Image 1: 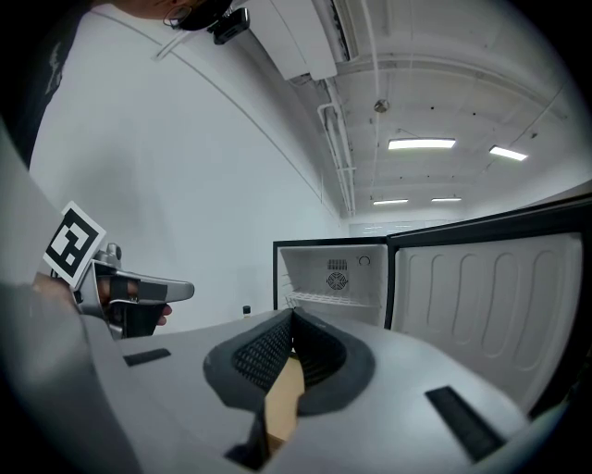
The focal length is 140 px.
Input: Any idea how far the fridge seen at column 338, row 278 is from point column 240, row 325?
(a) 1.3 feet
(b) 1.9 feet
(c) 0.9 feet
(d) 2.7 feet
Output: (b) 1.9 feet
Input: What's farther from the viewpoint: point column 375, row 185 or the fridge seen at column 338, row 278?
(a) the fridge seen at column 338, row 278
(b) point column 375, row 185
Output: (b) point column 375, row 185
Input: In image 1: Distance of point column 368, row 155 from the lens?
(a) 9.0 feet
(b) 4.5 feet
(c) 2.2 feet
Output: (a) 9.0 feet
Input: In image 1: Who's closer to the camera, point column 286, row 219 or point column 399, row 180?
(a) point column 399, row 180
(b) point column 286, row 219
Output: (b) point column 286, row 219
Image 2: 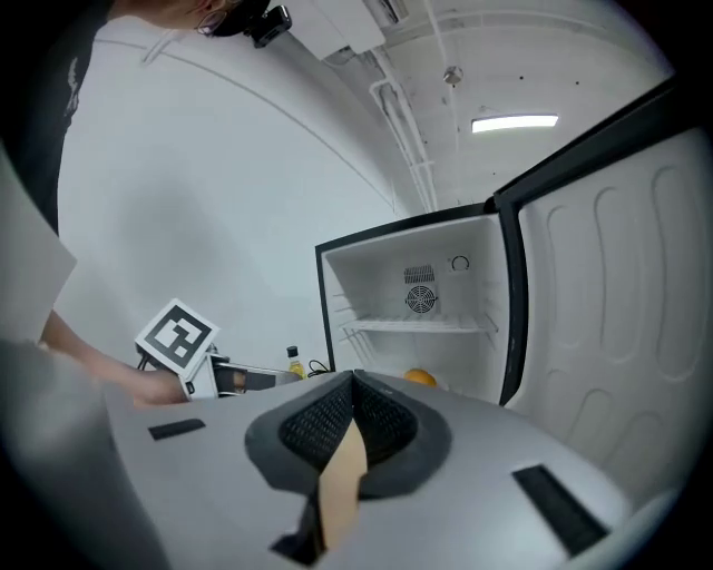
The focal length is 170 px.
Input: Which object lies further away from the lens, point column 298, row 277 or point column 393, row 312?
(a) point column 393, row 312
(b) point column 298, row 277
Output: (b) point column 298, row 277
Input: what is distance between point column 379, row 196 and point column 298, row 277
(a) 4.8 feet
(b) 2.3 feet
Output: (a) 4.8 feet
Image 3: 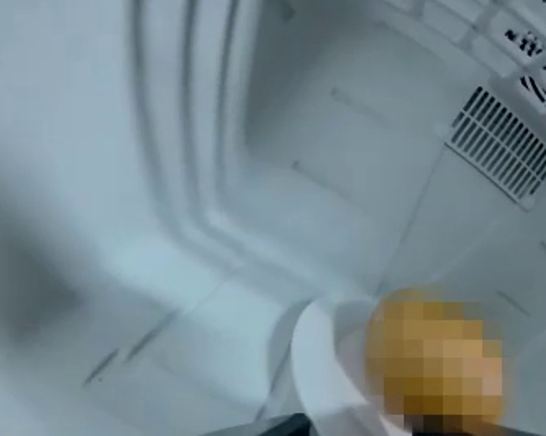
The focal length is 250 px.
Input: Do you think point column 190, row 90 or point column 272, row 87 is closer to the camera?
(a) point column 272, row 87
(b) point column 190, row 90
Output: (b) point column 190, row 90
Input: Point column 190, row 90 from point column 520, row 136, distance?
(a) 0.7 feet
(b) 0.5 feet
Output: (a) 0.7 feet
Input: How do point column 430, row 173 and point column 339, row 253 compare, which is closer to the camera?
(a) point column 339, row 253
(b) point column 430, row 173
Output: (b) point column 430, row 173
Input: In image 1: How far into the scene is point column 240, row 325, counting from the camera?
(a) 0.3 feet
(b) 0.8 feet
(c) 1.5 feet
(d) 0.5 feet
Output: (a) 0.3 feet
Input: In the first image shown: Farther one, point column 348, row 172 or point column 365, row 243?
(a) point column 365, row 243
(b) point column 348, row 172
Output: (b) point column 348, row 172
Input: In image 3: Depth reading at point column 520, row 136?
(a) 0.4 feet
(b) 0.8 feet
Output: (a) 0.4 feet
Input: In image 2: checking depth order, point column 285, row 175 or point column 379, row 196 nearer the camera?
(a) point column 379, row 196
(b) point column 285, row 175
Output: (b) point column 285, row 175
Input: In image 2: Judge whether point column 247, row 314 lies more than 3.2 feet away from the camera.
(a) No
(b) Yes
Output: (a) No
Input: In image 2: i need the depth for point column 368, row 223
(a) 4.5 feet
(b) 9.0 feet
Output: (a) 4.5 feet
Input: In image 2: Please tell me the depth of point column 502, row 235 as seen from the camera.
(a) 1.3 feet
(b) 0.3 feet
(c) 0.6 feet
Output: (c) 0.6 feet
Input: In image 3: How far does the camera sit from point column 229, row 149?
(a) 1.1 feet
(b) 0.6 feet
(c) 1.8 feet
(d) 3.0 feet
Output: (b) 0.6 feet
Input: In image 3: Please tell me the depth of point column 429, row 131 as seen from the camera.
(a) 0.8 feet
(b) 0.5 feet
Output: (b) 0.5 feet
